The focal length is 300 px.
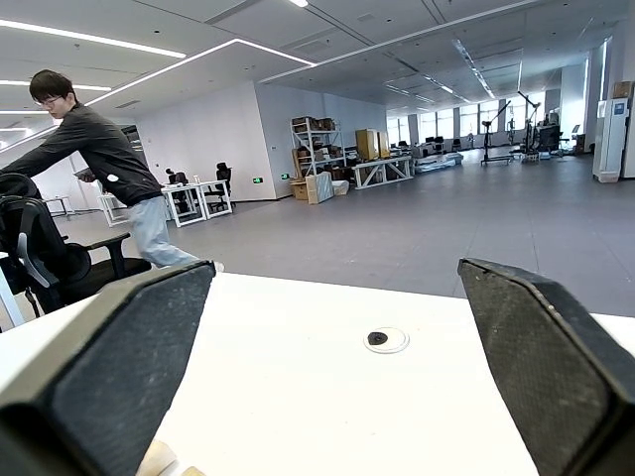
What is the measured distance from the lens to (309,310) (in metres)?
0.507

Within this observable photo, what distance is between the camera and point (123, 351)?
6.1 centimetres

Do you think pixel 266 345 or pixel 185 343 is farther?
pixel 266 345

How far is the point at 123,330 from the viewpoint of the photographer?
0.198 ft

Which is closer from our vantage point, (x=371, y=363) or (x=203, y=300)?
(x=203, y=300)

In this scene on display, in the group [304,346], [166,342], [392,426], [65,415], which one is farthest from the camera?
[304,346]

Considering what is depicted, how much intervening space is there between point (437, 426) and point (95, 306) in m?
0.297

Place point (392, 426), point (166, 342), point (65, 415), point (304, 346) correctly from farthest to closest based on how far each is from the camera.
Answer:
point (304, 346) > point (392, 426) > point (166, 342) > point (65, 415)

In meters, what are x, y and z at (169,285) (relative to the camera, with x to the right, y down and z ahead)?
(-0.039, 0.008, 0.074)

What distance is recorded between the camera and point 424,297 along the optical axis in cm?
49.1

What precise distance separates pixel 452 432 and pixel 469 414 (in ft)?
0.094

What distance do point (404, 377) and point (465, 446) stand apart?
0.302 feet

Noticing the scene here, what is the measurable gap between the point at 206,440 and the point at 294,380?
10.6cm

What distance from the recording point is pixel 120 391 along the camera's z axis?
0.200ft

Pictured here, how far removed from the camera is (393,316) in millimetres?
453

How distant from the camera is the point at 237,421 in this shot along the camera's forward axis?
31.2 cm

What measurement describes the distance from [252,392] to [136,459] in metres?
0.312

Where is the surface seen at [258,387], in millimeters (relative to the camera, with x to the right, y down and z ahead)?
(-83, 160, 357)

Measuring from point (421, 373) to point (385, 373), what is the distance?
3.9 centimetres

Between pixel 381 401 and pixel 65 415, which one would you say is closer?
pixel 65 415

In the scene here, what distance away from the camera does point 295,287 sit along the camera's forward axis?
0.602 meters

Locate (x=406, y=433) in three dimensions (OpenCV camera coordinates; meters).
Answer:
(0.070, 0.164, 0.273)

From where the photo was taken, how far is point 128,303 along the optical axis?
2.42 inches
